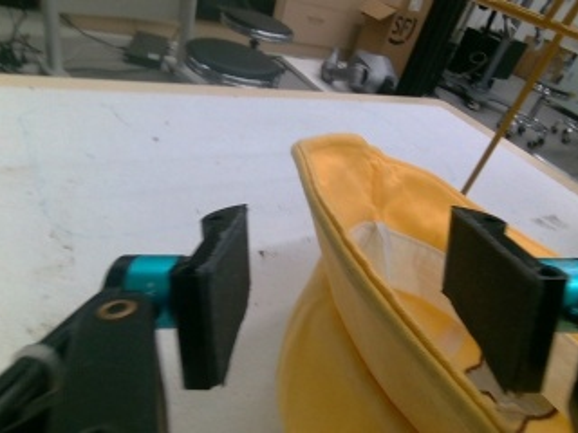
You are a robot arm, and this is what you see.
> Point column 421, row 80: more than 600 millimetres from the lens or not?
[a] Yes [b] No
a
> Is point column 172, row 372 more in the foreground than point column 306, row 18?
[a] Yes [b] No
a
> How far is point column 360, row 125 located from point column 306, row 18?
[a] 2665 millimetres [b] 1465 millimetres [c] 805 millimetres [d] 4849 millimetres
a
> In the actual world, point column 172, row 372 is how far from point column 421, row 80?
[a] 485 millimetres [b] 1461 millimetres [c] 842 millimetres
b
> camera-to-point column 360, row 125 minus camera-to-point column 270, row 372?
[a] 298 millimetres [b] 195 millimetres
a
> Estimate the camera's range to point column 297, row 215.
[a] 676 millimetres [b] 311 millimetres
b
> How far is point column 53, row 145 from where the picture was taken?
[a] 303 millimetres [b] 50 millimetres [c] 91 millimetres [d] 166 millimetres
a
